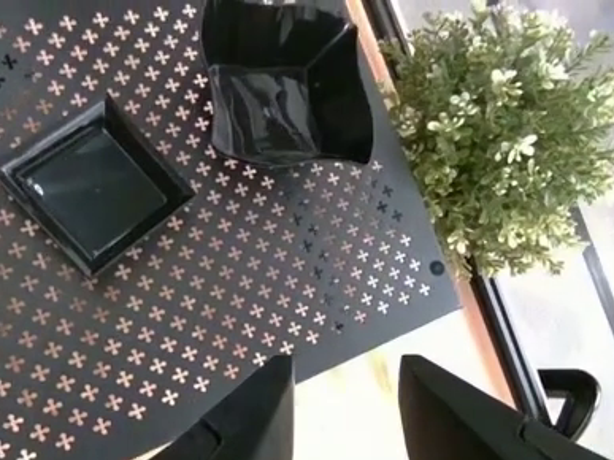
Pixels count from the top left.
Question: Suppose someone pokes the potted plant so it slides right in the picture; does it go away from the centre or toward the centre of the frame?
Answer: Away from the centre.

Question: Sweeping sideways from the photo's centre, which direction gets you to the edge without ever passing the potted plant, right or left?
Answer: Left.

